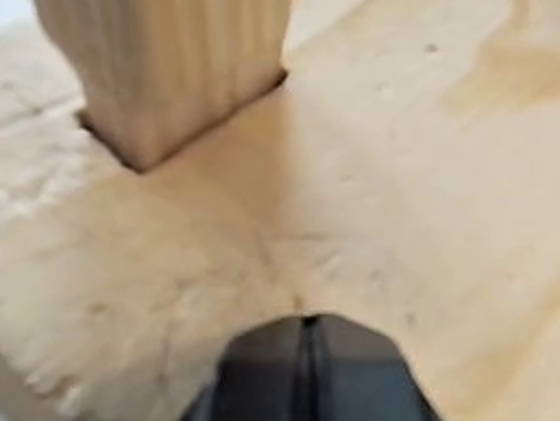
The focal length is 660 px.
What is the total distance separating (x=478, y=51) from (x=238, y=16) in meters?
0.06

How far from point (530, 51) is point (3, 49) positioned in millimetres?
108

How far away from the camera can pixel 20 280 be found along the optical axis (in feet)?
0.31

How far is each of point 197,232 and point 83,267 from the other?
18mm

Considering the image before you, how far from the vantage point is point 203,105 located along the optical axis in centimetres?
11.0

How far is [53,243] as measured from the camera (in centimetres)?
9.9

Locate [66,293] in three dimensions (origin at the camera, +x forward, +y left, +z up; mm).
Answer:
(95, 31, -12)

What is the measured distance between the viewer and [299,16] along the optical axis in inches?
5.41

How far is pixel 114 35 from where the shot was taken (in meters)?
0.09

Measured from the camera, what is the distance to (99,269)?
0.10 metres

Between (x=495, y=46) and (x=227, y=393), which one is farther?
(x=495, y=46)

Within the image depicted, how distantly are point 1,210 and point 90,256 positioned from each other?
0.01 metres

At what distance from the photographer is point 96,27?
92 millimetres

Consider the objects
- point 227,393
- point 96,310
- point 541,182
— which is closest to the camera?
point 227,393

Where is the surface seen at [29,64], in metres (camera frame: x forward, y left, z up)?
(0.113, 0.040, 0.023)

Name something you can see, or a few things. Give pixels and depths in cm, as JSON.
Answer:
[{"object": "seat board", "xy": [521, 131], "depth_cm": 13.9}]

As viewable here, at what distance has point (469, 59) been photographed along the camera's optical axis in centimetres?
14.5
